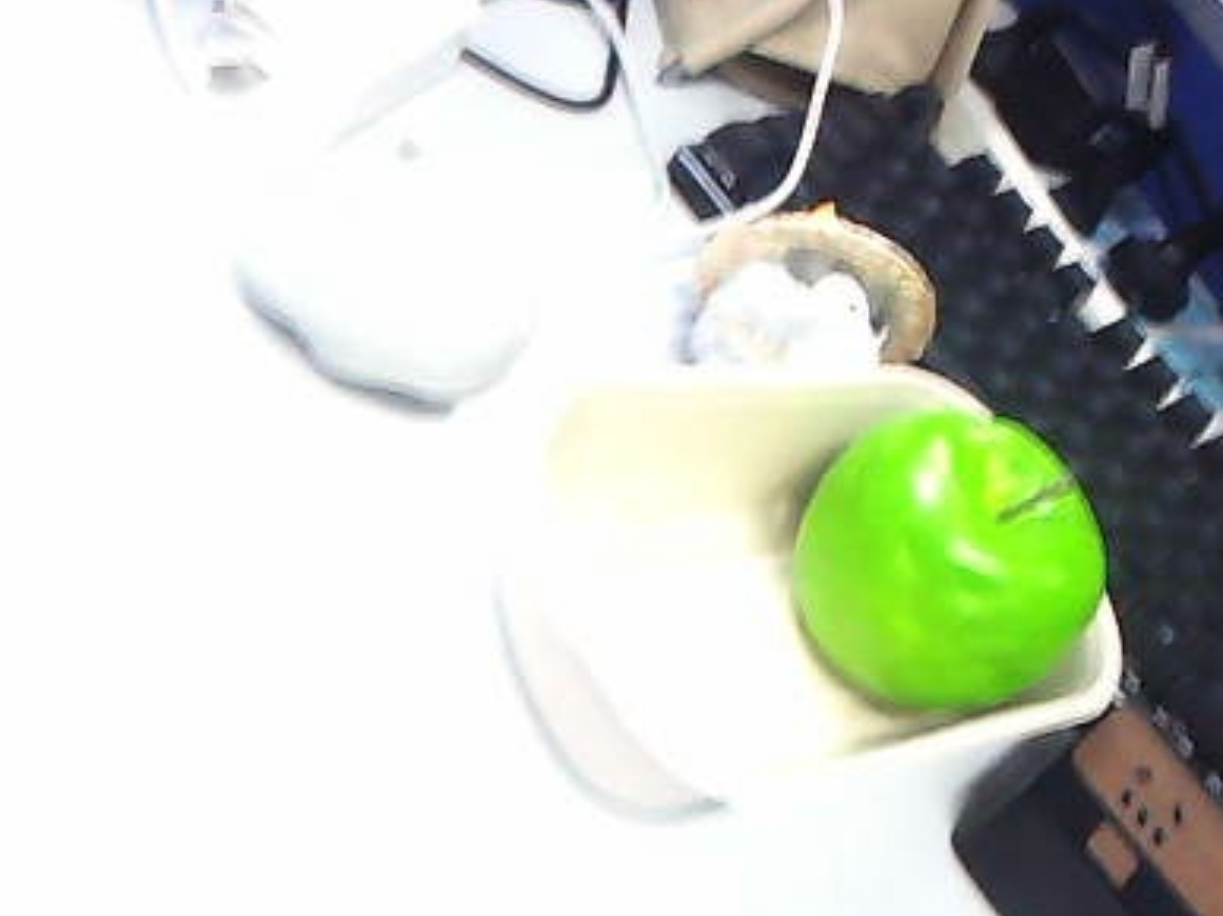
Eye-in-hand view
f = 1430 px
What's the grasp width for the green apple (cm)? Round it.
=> 8 centimeters
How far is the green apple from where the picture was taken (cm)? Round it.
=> 36 centimeters
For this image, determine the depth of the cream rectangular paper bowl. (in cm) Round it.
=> 37 centimeters
